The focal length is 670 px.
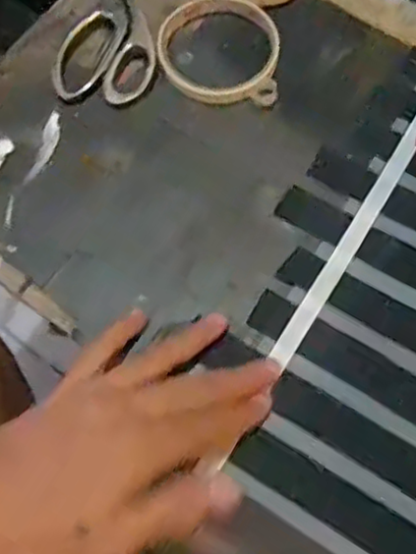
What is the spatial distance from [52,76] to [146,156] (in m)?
0.090

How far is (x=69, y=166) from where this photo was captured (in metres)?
0.454

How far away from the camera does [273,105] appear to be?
1.489 ft

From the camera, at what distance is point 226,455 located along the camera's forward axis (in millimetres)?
377

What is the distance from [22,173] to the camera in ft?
1.488

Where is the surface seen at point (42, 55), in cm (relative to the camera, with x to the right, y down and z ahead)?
(-11.7, -15.8, 47.3)

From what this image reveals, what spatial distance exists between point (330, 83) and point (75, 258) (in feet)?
0.700

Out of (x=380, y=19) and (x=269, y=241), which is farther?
(x=380, y=19)

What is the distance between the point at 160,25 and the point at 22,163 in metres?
0.141

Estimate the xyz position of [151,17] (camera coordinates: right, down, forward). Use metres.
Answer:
(-0.041, -0.189, 0.475)

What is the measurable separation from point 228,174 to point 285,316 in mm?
104

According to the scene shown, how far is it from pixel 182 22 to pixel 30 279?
8.42 inches

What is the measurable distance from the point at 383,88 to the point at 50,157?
236 millimetres

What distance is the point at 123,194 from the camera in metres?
0.446

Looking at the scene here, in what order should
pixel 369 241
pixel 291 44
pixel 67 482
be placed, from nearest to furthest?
pixel 67 482 → pixel 369 241 → pixel 291 44

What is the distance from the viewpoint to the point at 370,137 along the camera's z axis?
448 millimetres

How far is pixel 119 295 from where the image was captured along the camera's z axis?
1.384 feet

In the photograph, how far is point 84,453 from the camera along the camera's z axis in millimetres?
336

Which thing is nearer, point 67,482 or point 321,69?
point 67,482

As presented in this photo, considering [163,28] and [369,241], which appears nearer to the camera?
[369,241]

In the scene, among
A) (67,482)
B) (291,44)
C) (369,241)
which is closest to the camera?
(67,482)

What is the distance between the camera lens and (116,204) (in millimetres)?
445

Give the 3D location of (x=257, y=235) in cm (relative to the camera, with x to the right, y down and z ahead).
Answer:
(3.2, -2.7, 42.8)
